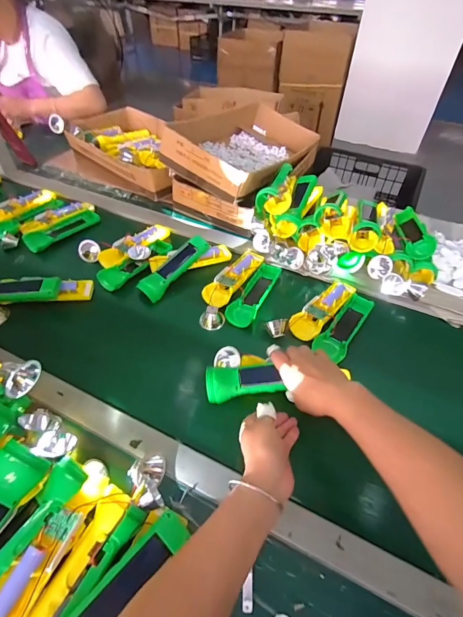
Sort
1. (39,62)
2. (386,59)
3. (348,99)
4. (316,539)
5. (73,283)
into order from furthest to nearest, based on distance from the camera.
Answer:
(348,99) → (386,59) → (39,62) → (73,283) → (316,539)

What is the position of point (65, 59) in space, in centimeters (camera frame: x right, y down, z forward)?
(-51.4, -77.1, 103.2)

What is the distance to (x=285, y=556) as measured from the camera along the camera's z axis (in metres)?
0.360

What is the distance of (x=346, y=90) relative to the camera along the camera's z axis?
7.443ft

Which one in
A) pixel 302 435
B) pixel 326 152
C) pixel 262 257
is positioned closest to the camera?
pixel 302 435

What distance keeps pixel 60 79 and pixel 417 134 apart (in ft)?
7.226

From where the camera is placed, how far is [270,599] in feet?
1.101

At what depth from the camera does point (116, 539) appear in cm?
33.3

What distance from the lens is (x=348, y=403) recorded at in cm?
36.1

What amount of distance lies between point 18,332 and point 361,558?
2.025 feet

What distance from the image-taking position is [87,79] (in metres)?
1.074

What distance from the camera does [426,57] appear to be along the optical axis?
1958 mm

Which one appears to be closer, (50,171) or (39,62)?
(50,171)

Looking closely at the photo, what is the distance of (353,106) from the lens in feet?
7.647

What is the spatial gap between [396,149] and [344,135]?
0.379 meters

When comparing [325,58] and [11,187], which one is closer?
[11,187]

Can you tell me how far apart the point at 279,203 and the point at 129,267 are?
12.71 inches

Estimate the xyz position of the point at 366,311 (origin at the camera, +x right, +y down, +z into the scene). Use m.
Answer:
(0.240, 0.006, 0.591)

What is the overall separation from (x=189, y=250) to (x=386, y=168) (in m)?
0.920

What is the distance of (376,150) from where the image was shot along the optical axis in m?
2.440

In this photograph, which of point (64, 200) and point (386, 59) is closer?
point (64, 200)

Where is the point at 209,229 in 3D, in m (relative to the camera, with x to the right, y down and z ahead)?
(-0.050, -0.181, 0.765)

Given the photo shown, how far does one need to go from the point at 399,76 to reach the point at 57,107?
208.1cm
